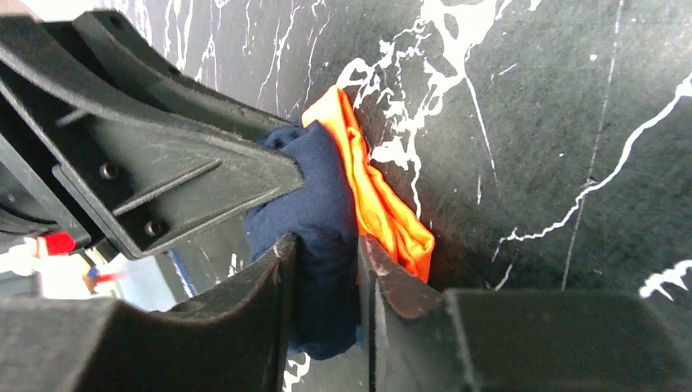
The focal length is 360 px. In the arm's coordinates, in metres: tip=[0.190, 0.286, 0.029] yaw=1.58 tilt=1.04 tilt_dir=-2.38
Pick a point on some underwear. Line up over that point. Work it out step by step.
Underwear: pixel (318, 220)
Going straight down, the gripper lands at: (328, 241)
Offset right in the picture ≈ 0.002 m
Offset up in the picture ≈ 0.011 m
Picture right, in the arm's axes = (cos(yaw), sin(yaw)) = (cos(1.58), sin(1.58)) = (-0.009, 1.000)
Picture up, in the arm's axes = (-sin(yaw), cos(yaw)) = (-1.000, -0.009)
Move = offset right × picture right + offset up × picture up = 0.002 × (-0.009, 1.000) + 0.011 × (-1.000, -0.009) = (-0.011, 0.002) m
Goal = tip + move = (0.190, 0.286) + (-0.011, 0.002) = (0.179, 0.288) m
Length of the move = √((-0.011)² + 0.002²) = 0.011 m
Lined up already (within 0.02 m)? 0.011 < 0.02, so yes
